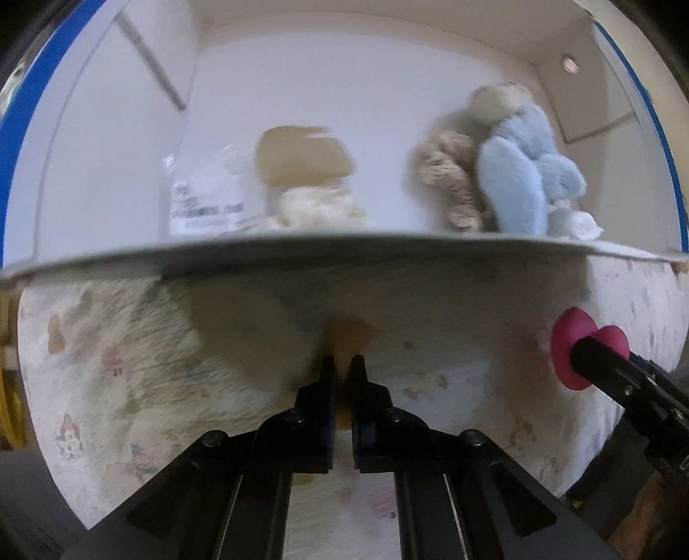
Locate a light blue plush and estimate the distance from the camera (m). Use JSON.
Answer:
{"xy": [525, 180], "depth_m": 0.091}

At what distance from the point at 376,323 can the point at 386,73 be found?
151mm

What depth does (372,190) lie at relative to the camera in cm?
12.3

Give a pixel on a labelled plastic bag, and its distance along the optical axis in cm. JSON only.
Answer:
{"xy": [203, 202], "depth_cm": 10.7}

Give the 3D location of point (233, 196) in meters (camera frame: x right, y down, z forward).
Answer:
(-0.050, -0.045, 0.111)

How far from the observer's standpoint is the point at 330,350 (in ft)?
0.374

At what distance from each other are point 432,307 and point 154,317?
13.6cm

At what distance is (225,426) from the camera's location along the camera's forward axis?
10.0cm

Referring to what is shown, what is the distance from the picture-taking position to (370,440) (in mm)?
68

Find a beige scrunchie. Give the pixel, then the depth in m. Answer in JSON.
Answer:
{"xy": [452, 180], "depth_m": 0.122}

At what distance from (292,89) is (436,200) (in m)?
0.104

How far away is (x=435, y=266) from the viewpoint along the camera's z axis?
0.416ft

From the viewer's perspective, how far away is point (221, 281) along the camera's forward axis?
113 millimetres

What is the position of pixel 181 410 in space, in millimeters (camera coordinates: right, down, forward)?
(-75, 55, 99)

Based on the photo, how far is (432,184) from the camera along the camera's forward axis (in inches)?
5.01

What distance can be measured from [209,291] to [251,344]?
0.032m

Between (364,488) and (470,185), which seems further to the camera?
(470,185)

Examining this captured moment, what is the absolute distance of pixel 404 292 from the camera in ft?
0.403
